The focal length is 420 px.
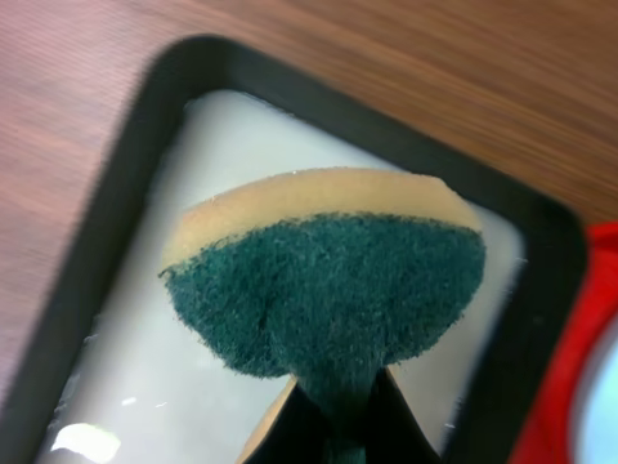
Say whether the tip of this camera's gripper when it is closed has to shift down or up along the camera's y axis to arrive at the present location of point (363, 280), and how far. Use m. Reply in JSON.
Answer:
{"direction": "up", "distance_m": 0.026}

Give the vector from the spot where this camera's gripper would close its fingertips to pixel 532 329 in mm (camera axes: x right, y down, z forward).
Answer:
(90, 9, 80)

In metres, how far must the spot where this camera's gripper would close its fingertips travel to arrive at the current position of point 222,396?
0.117

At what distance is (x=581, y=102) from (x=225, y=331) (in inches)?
8.59

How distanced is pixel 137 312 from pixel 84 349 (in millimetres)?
27

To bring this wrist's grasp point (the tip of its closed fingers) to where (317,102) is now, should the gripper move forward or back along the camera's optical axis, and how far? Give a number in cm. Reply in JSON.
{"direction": "forward", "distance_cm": 6.9}

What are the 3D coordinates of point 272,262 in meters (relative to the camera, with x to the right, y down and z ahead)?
(-0.005, 0.005, 0.064)

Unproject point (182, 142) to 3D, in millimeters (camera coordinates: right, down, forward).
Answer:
(-54, -38, 186)

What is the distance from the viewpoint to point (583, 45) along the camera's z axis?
19.9cm

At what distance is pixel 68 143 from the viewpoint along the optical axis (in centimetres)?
18.7

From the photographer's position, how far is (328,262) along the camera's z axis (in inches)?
2.53

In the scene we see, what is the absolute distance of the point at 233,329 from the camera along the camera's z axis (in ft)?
0.220

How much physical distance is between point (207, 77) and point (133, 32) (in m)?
0.045

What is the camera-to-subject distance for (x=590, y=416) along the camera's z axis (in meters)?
0.205

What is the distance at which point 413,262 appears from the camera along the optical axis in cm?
6.6

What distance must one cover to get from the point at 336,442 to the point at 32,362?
0.416ft

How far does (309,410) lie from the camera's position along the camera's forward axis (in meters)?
0.070

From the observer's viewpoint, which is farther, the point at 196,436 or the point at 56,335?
the point at 196,436

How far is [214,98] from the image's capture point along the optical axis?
0.606 ft

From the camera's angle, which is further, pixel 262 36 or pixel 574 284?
pixel 262 36

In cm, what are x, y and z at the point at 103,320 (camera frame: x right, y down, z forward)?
(-8.8, 3.8, 18.9)

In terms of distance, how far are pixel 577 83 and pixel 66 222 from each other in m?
0.251

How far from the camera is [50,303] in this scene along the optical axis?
0.491ft

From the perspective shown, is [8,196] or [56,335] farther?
[8,196]

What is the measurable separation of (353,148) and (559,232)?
0.097 metres
